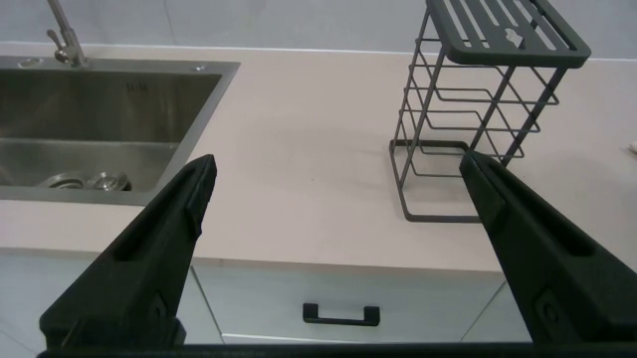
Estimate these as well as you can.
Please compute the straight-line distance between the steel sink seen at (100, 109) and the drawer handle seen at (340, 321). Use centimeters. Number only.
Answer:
65.6
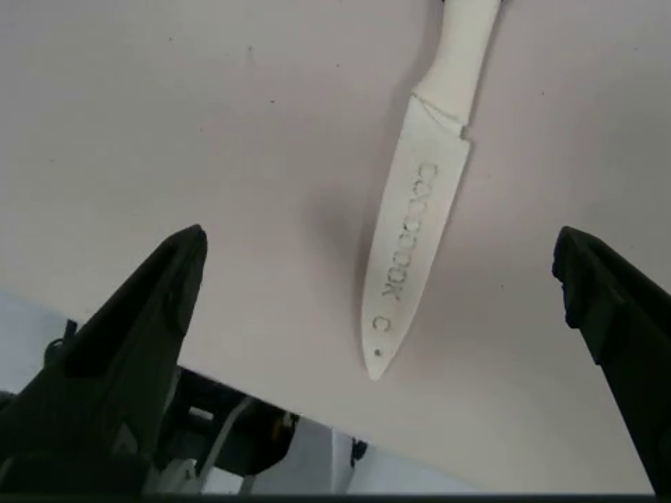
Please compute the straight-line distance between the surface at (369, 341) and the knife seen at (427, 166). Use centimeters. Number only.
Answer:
7.1
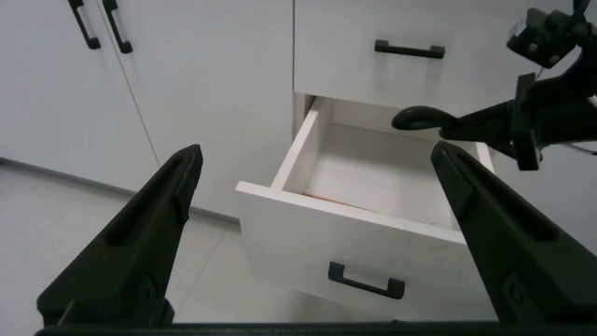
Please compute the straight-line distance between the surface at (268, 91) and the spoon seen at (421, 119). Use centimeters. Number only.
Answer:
31.5
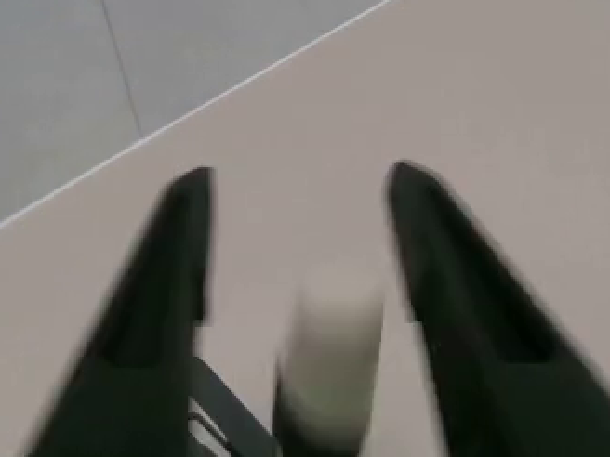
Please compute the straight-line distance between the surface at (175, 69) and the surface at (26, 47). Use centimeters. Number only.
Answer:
17.4
